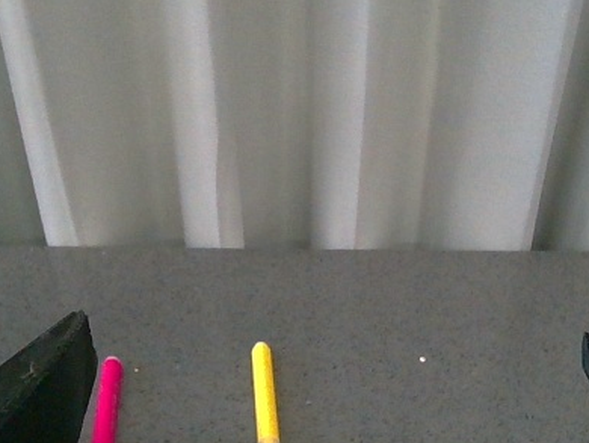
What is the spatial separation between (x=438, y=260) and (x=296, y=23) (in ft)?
0.926

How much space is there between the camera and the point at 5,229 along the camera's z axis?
694mm

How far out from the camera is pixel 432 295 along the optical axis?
58.4cm

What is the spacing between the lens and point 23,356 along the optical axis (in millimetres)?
86

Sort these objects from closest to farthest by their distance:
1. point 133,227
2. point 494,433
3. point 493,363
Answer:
point 494,433
point 493,363
point 133,227

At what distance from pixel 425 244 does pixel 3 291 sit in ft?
1.496

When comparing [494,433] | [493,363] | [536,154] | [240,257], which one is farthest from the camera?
[240,257]

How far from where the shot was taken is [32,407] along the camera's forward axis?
8.0 centimetres

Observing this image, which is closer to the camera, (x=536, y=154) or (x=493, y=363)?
(x=493, y=363)

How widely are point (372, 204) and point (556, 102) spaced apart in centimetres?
20.4

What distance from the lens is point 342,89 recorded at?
568mm

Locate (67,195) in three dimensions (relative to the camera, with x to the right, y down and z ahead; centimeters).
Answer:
(-23.5, -2.7, 61.4)

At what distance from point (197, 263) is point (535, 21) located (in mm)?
399

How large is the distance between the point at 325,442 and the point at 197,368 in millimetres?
126

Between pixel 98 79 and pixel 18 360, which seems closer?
pixel 18 360

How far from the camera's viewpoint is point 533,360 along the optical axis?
0.510 metres

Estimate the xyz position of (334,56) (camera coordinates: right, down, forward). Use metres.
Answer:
(0.037, -0.154, 0.556)

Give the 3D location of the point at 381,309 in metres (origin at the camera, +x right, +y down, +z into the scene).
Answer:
(0.081, 0.081, 0.568)

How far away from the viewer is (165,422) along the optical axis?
0.451 m

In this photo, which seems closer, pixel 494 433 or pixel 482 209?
pixel 494 433

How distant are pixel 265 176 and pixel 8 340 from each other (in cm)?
29.3

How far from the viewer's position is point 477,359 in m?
0.511

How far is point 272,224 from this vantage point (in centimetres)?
68.2
